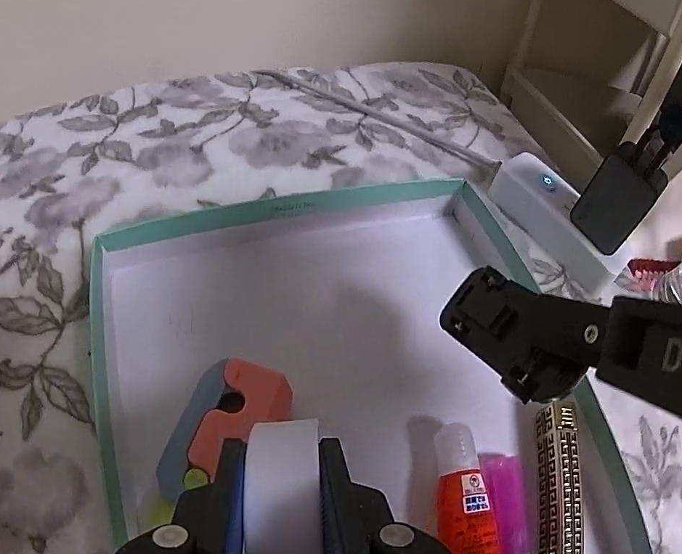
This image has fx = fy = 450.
- Tell me if the surface at [484, 432] is nearer to the camera than 30 cm. Reply YES or NO.
- YES
- Camera-to-surface at [123, 126] range?
- Roughly 32.4 cm from the viewpoint.
- How far is the surface at [467, 129] from the surface at [574, 454]?
- 29.2 cm or so.
- Which is farther away in this picture, the surface at [467, 129] or the surface at [574, 454]?
- The surface at [467, 129] is more distant.
- Can you see whether the surface at [507, 340] or the surface at [351, 205] is farther from the camera?
- The surface at [351, 205], I'd say.
- How far does the camera sit from the surface at [571, 499]?
- Roughly 17.0 cm.
- Please give distance of the surface at [123, 126] from the surface at [571, 499].
- Close to 39.5 cm.
